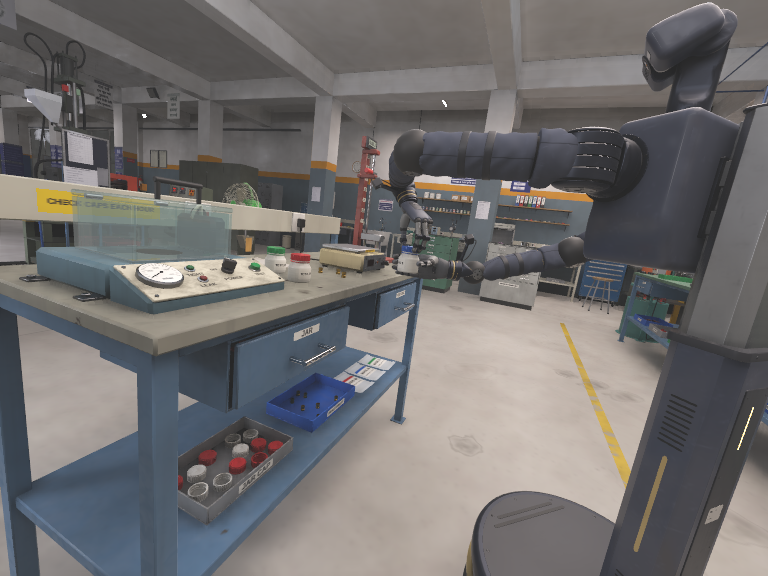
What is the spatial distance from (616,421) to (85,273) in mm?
2675

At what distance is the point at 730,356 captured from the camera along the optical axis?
52.7 cm

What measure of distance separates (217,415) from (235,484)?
0.392 meters

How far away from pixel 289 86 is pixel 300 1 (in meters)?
2.709

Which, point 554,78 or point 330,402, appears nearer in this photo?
point 330,402

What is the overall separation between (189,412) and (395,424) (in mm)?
1022

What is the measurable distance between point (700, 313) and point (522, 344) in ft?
10.024

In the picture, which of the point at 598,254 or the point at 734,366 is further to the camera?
the point at 598,254

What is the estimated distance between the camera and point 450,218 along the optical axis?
8.025 metres

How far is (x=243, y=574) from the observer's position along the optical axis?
0.962m

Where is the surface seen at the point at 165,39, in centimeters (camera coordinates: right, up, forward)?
(-399.3, 454.1, 602.3)

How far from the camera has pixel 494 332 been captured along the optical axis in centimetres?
375.7

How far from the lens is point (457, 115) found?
25.151 ft

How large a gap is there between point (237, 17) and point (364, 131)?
4455 millimetres

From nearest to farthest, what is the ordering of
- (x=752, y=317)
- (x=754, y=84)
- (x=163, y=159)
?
1. (x=752, y=317)
2. (x=754, y=84)
3. (x=163, y=159)

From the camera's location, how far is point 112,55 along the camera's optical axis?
6048 millimetres

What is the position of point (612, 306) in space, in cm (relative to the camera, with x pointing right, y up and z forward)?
(455.0, -36.8, 656.3)

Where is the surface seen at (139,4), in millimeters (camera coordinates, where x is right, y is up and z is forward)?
(-3719, 4312, 5013)

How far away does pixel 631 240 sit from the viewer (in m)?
0.622

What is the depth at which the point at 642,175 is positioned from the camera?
23.54 inches

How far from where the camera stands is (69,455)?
130.5cm

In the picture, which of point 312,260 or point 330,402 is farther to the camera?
point 312,260

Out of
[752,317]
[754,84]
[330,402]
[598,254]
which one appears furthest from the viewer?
[754,84]
